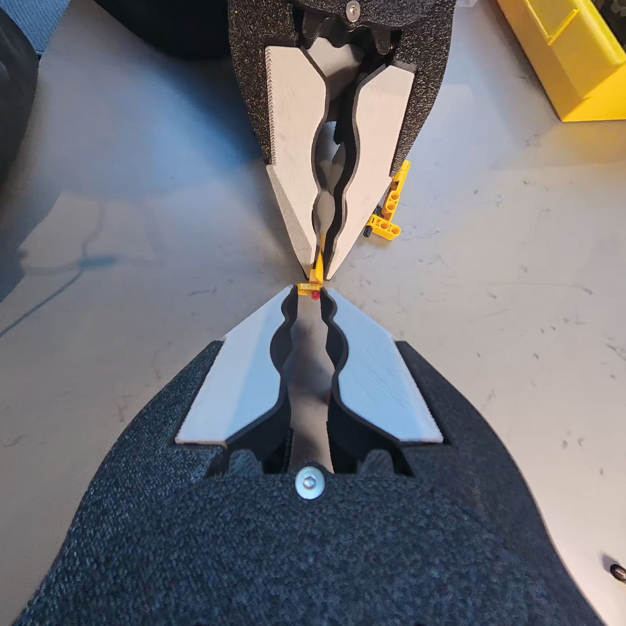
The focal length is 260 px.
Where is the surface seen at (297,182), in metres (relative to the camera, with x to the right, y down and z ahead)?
(-0.007, -0.063, 0.127)

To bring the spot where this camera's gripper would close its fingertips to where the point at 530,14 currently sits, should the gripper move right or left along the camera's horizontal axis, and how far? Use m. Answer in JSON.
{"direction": "right", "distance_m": 0.195}

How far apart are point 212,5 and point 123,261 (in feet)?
0.640

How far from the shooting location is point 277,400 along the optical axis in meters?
0.072

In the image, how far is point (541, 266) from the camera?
0.197 metres

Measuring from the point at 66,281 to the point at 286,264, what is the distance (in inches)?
4.72

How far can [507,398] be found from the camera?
0.165 metres

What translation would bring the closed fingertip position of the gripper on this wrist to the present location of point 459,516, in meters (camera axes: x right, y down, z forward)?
(0.026, 0.051, -0.106)

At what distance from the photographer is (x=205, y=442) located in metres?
0.063

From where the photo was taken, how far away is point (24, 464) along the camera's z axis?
11.9 cm

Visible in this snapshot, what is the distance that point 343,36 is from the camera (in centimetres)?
11.1

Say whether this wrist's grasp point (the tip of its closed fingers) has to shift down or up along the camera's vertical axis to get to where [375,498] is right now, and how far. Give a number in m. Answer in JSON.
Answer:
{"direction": "down", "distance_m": 0.049}

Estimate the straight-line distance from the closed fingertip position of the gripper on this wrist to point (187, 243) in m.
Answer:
0.080

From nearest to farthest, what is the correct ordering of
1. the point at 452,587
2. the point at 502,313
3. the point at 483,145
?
the point at 452,587, the point at 502,313, the point at 483,145

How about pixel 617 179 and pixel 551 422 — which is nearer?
pixel 551 422

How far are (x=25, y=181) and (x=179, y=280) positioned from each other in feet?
0.349

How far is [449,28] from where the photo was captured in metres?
0.109

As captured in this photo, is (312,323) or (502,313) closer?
(312,323)

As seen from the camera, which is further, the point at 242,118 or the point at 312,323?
the point at 242,118

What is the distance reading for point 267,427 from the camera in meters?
0.068

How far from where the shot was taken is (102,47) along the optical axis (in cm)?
18.5

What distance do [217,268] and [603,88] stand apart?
32.9 cm

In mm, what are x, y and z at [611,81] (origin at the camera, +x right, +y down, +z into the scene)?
(231, -178, 203)

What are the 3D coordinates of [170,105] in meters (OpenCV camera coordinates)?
(-0.099, -0.143, 0.182)

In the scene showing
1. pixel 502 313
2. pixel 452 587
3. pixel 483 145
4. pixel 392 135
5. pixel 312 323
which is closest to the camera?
pixel 452 587

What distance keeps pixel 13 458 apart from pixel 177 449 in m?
0.124

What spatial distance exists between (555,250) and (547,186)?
0.061 meters
